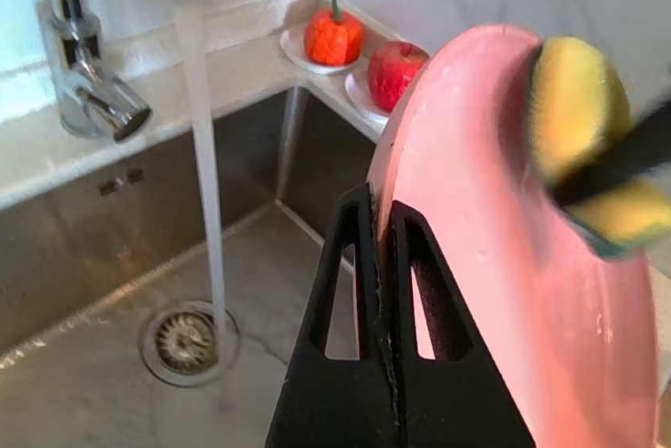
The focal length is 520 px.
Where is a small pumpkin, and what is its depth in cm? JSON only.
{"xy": [333, 35], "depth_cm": 63.7}
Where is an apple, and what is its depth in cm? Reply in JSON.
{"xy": [399, 58], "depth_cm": 58.5}
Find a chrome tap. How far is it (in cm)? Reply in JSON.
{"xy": [105, 111], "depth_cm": 43.4}
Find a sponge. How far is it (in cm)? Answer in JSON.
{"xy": [579, 106], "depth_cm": 18.5}
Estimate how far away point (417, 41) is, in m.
0.652
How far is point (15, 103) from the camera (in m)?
0.506
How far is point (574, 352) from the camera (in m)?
0.226
